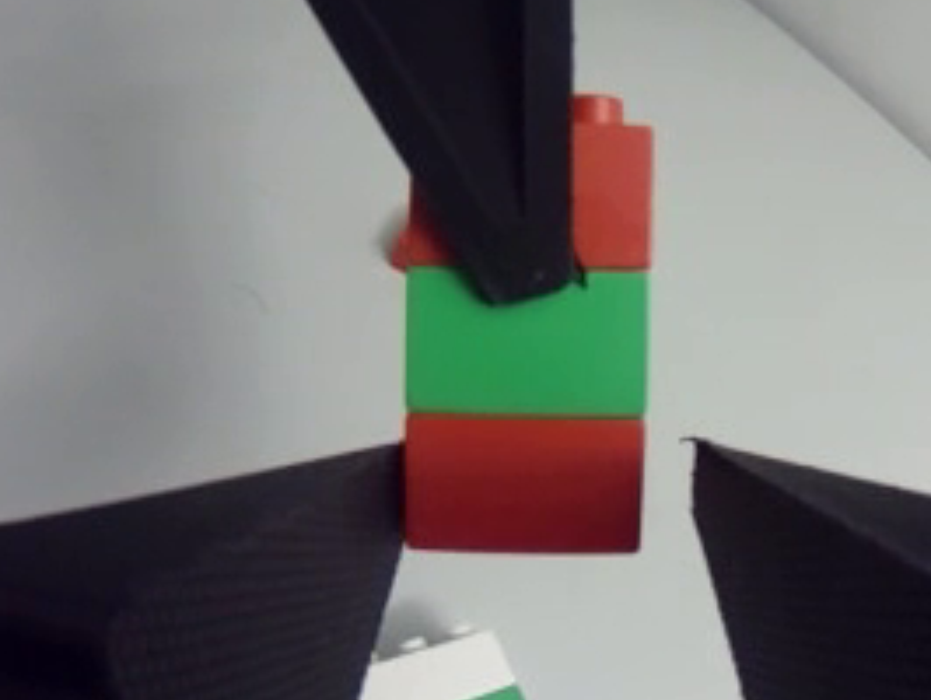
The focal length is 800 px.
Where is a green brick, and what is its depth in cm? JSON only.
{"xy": [544, 358], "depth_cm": 10.1}
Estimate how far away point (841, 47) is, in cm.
68.5
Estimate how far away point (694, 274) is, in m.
0.42
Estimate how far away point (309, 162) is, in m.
0.38
